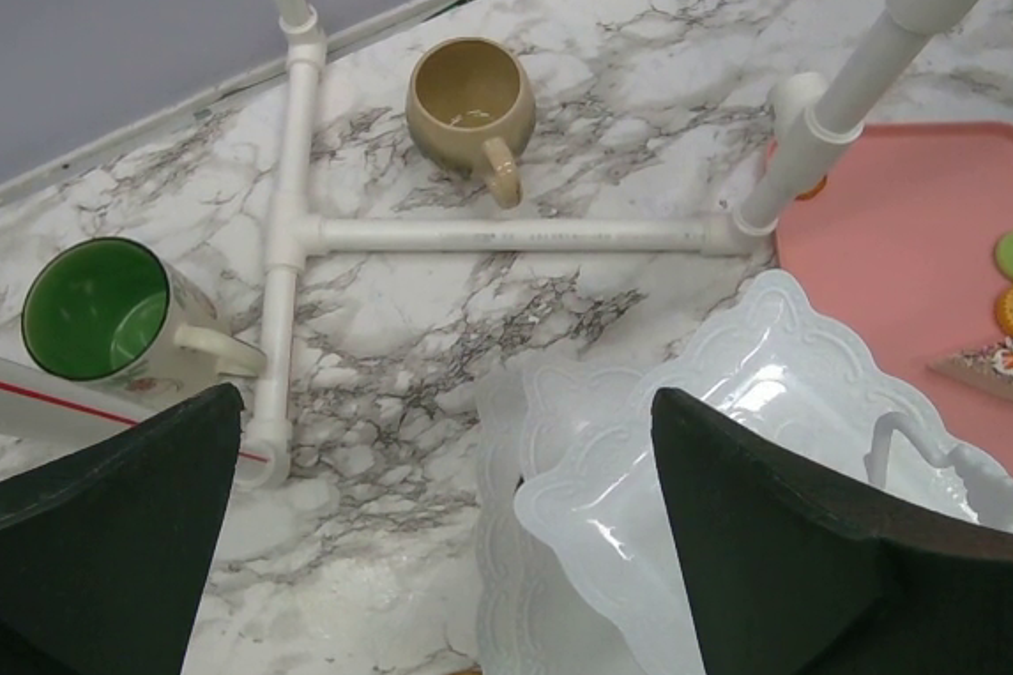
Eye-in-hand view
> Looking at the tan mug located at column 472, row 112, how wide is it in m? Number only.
0.095
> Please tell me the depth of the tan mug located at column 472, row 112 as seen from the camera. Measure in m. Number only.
0.571
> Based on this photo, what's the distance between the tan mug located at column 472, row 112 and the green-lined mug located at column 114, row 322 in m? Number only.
0.324
